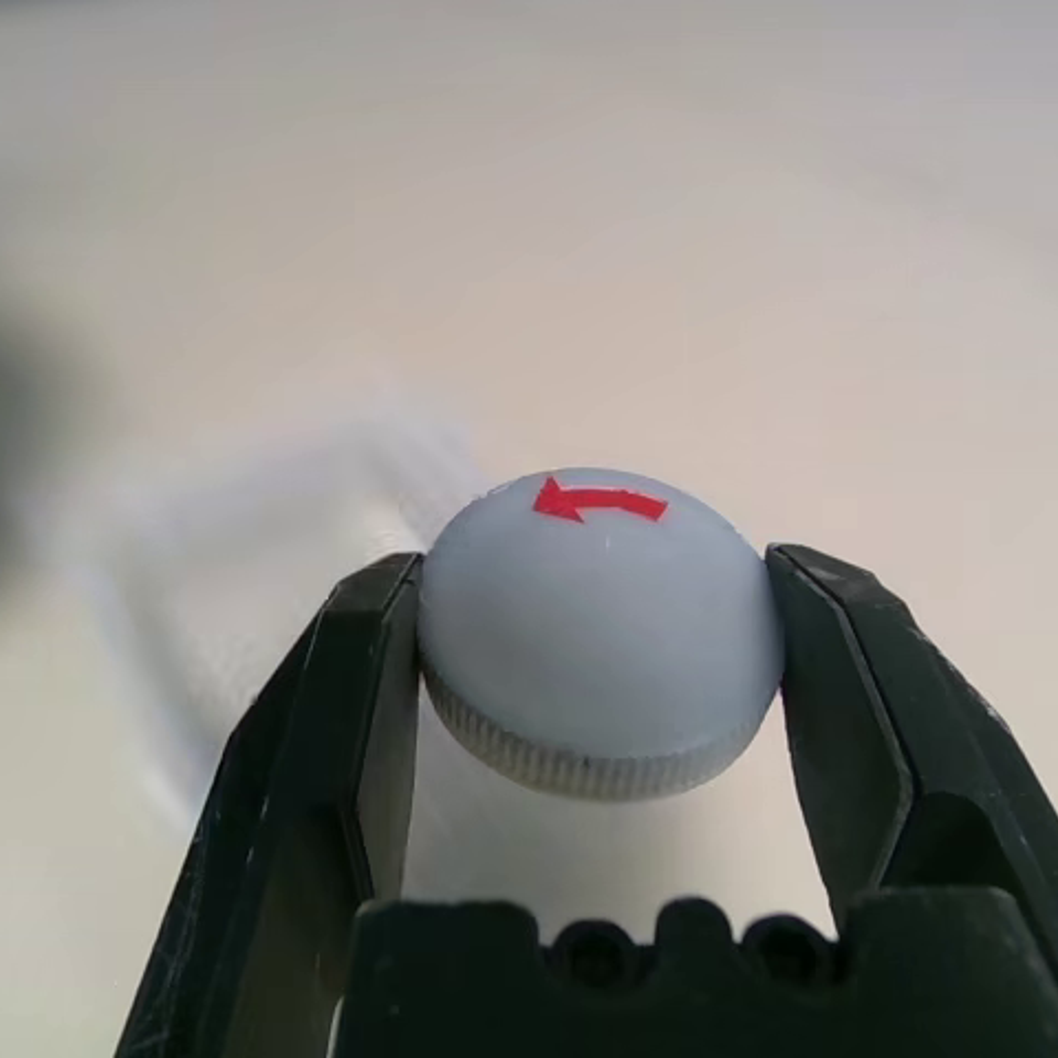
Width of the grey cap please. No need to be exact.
approx. 49 mm
